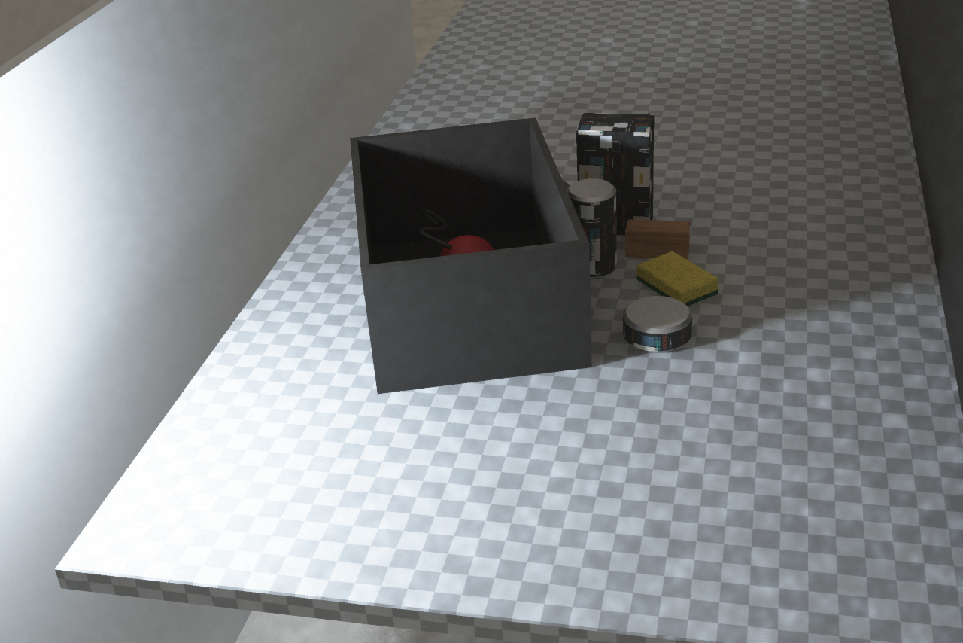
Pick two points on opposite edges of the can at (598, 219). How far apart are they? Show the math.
Actual span ≈ 13.0 cm
Endpoints: (588, 178), (612, 272)
Span in pixels = √((612 - 588)² + (272 - 178)²) = 97 px
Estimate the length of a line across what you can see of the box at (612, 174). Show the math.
Actual span ≈ 10.6 cm
Endpoints: (577, 174), (653, 174)
Span in pixels = 653 - 577 = 76 px
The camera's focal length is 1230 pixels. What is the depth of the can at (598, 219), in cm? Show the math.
Distance = focal length × actual span / span in pixels = 1230 × 13.0 / 97 = 164.8 cm
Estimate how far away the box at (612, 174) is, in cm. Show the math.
Distance = focal length × actual span / span in pixels = 1230 × 10.6 / 76 = 171.6 cm
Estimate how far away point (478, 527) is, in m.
1.257
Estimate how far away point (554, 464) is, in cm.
133.5
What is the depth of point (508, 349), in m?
1.462
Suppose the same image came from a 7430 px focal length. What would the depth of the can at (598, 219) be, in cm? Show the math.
Distance = focal length × actual span / span in pixels = 7430 × 13.0 / 97 = 995.8 cm
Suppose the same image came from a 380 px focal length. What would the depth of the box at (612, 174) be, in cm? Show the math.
Distance = focal length × actual span / span in pixels = 380 × 10.6 / 76 = 53.0 cm
